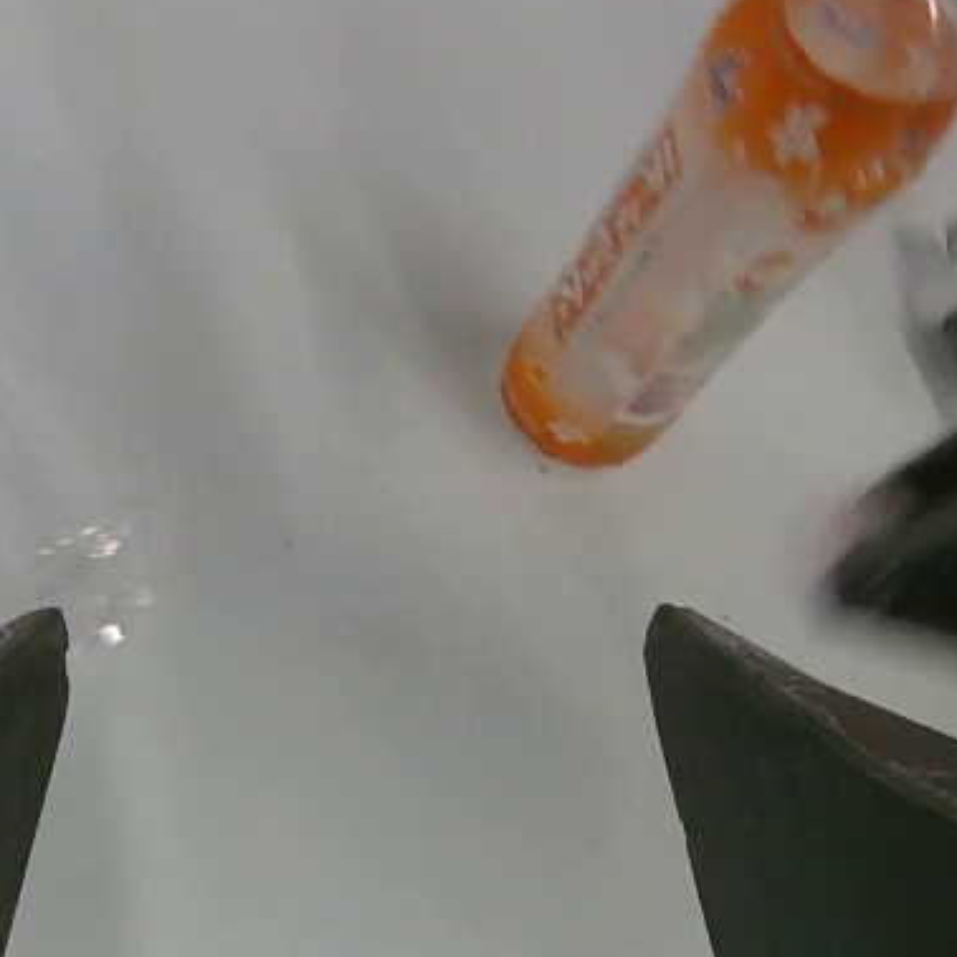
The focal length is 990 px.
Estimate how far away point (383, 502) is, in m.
0.350
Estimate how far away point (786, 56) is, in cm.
23.2
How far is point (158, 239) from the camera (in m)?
0.377
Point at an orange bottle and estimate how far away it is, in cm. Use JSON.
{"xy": [824, 89], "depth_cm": 23.0}
